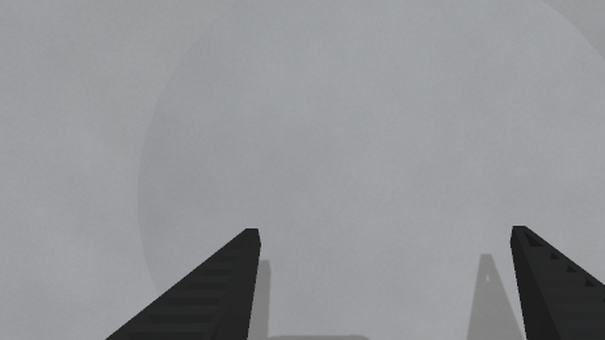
left or right from the jaws to the surface at (435, 24): right
side offset from the jaws to the surface at (28, 168): 4.0 inches to the left
the plate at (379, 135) camera depth: 6.4 inches
